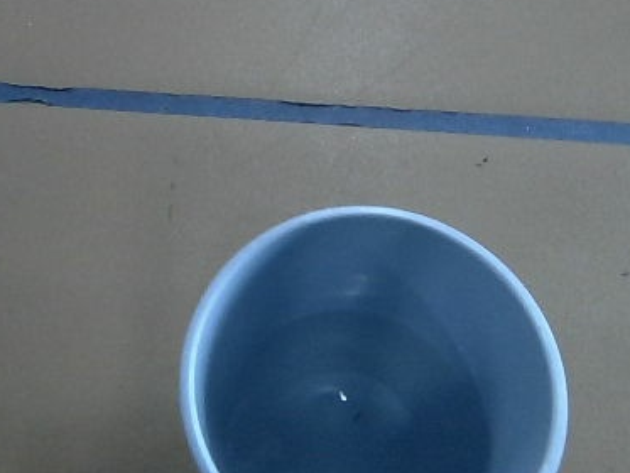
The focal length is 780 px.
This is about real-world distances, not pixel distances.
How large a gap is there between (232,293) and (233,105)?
153 mm

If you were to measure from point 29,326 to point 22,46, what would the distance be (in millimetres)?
128

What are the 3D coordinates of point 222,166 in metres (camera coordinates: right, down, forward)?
(-0.036, -0.028, 0.304)

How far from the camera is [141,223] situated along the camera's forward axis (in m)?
0.292

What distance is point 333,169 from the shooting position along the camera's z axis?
305 millimetres

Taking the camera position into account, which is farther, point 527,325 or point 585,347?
point 585,347

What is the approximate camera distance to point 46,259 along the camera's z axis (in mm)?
285

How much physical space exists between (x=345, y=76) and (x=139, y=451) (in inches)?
6.60

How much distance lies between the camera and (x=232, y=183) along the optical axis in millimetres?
301

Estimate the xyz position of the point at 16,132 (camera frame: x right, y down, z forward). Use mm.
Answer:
(-121, -42, 307)

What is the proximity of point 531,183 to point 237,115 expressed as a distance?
0.118m

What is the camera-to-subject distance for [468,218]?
11.76 inches

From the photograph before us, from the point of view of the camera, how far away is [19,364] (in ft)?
0.880

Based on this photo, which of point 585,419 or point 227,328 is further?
point 585,419

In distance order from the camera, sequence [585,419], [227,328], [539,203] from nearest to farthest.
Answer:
[227,328] → [585,419] → [539,203]

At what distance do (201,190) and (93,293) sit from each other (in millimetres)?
56

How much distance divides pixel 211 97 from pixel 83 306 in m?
0.100

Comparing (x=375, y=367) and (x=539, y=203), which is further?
(x=539, y=203)

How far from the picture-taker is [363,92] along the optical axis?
321mm

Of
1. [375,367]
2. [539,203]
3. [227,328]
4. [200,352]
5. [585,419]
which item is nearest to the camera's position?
[200,352]

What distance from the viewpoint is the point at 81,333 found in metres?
0.274

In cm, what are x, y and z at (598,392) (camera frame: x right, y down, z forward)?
(9.5, 5.2, 27.4)

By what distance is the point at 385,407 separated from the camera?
25.3cm
